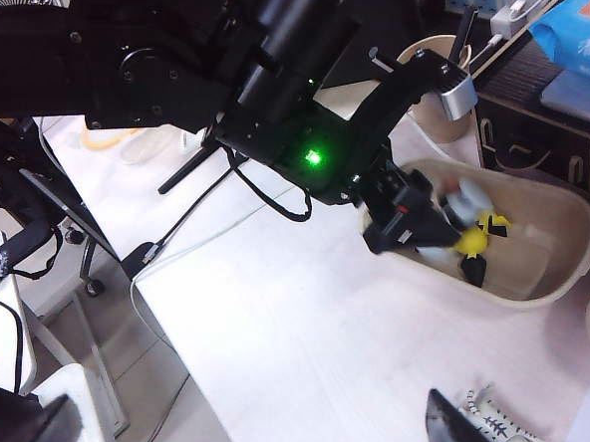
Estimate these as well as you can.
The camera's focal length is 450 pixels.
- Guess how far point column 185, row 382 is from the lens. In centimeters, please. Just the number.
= 142.4
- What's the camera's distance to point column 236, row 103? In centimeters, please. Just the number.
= 26.2
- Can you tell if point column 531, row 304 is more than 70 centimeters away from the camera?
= No
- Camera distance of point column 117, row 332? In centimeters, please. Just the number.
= 167.1
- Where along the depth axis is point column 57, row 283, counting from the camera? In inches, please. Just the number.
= 77.6
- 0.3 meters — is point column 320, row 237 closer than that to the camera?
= No
